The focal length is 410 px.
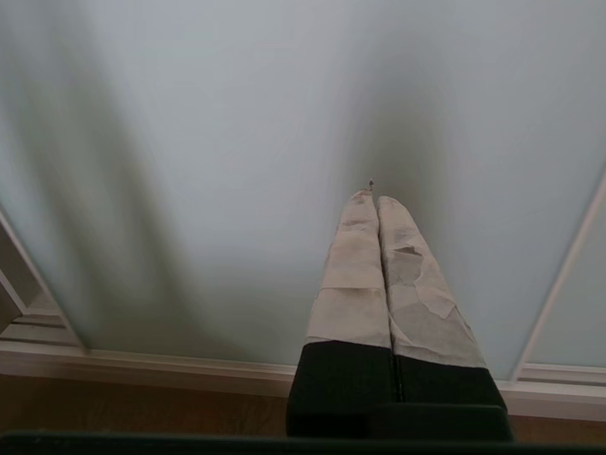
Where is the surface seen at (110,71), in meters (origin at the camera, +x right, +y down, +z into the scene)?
(-0.202, -0.165, 0.446)

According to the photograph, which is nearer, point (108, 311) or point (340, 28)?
point (340, 28)

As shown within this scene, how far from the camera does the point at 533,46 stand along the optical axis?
36.4 cm

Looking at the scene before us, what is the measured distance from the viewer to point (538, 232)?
1.623ft

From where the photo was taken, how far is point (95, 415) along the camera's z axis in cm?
79.8

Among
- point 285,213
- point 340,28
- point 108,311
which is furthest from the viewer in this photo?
point 108,311

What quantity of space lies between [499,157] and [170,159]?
384 mm

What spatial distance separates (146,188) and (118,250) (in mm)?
138

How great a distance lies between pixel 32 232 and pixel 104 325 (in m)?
0.223

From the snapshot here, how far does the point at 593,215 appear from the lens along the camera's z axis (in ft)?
1.533

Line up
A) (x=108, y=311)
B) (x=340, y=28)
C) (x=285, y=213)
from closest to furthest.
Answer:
(x=340, y=28)
(x=285, y=213)
(x=108, y=311)

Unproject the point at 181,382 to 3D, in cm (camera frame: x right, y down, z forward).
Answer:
(-23.8, 30.7, 82.4)

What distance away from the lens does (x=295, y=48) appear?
401mm

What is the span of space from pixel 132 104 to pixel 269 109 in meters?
0.154

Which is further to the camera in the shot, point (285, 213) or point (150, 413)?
point (150, 413)

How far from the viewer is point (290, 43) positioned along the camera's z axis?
15.72 inches

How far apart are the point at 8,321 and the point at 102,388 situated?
0.748 ft

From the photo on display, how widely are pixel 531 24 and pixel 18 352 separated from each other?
3.396ft

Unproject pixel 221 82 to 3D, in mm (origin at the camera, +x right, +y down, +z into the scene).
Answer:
(-84, -152, 435)

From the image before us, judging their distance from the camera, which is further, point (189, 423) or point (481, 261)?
point (189, 423)

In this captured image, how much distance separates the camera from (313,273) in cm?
59.4

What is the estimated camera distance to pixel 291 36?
0.395 m

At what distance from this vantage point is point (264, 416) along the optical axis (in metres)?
0.765
